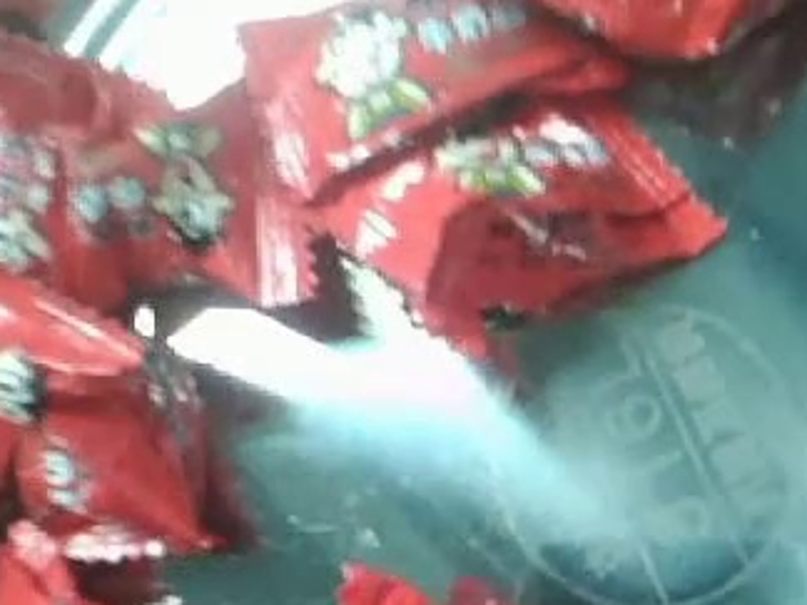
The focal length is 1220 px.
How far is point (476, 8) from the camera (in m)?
0.145
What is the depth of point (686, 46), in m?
0.139
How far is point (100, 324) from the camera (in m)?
0.146
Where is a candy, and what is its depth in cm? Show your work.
Location: (349, 83)
Edge pixels: (262, 118), (540, 15)
Span in pixels = sqrt((540 - 262)**2 + (118 - 15)**2) = 296 px
Actual span ~ 3.6 cm
Distance from the camera = focal length * actual span / span in pixels = 1220 * 3.6 / 296 = 14.8 cm
